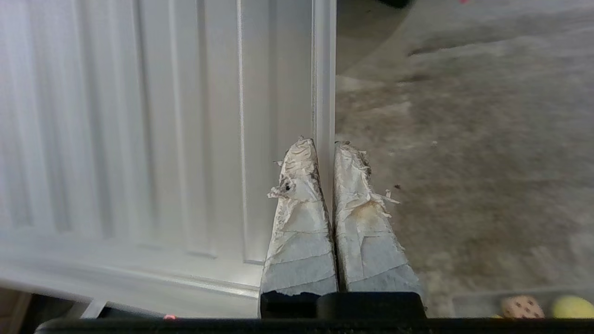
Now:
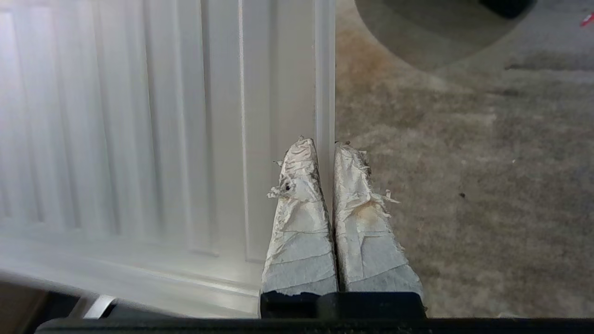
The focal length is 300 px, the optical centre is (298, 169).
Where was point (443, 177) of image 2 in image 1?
[376, 174]
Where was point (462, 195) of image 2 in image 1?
[397, 186]
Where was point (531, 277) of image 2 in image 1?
[473, 249]
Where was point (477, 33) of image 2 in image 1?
[376, 27]
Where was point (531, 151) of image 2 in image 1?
[447, 129]
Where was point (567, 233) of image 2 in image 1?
[494, 198]
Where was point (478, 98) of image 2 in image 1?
[390, 89]
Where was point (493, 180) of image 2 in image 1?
[420, 165]
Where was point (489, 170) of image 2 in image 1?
[415, 156]
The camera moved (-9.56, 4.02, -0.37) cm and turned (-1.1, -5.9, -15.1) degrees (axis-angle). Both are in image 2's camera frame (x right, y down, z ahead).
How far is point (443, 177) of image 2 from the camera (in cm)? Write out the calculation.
In image 1: (376, 174)
Lens distortion: small
Without the rotation = (376, 174) rotated by (1.1, 5.9, 15.1) degrees = (406, 193)
Shift in x = 406 - 443 = -37 px
Pixels from centre = 406 - 298 = 108 px
Depth = (focal length × move right - pixels from centre × move ahead) / shift = (300 × (-9.56) - 108 × (-0.37)) / (-37) = (-2868 - (-39.96)) / (-37) = -2828.04 / (-37) = 76.4 cm
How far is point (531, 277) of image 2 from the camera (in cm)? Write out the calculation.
In image 1: (473, 249)
Lens distortion: small
Without the rotation = (473, 249) rotated by (1.1, 5.9, 15.1) degrees = (487, 297)
Shift in x = 487 - 531 = -44 px
Pixels from centre = 487 - 298 = 189 px
Depth = (focal length × move right - pixels from centre × move ahead) / shift = (300 × (-9.56) - 189 × (-0.37)) / (-44) = (-2868 - (-69.93)) / (-44) = -2798.07 / (-44) = 63.6 cm
